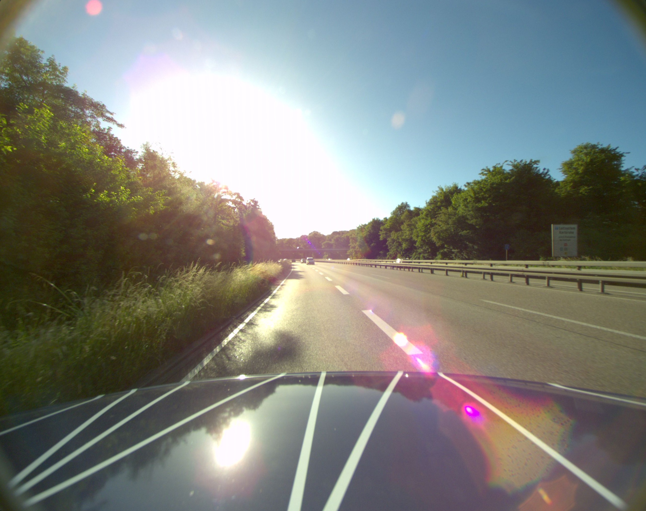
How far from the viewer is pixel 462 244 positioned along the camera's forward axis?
1441 inches

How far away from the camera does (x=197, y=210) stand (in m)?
22.2

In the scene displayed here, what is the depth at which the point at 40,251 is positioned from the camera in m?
5.67

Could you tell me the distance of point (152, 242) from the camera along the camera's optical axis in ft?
30.9

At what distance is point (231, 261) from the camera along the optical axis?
21371 mm

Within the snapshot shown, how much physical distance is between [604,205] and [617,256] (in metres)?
11.6

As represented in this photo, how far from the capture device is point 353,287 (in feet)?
42.1

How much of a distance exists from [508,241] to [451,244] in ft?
31.8

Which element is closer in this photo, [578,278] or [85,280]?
[85,280]

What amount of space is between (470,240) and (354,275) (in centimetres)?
2342

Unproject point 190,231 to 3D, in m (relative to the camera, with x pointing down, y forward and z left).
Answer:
(-1.47, 12.68, 7.51)

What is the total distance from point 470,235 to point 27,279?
40464mm

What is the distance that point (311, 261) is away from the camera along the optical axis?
5577 centimetres

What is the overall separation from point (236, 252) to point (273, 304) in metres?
14.4

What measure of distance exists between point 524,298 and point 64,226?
1488cm

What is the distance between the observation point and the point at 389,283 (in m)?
13.9

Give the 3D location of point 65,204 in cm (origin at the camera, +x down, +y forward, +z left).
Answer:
(-152, 651, 742)

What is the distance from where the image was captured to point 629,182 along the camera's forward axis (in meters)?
25.3

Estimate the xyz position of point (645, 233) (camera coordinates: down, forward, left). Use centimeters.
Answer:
(-248, 2312, -3279)

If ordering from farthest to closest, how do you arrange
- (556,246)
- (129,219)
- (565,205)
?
1. (565,205)
2. (556,246)
3. (129,219)

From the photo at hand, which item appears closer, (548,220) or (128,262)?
(128,262)

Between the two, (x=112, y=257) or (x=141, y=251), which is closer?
(x=112, y=257)

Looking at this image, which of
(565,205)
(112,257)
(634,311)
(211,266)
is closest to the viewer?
(634,311)
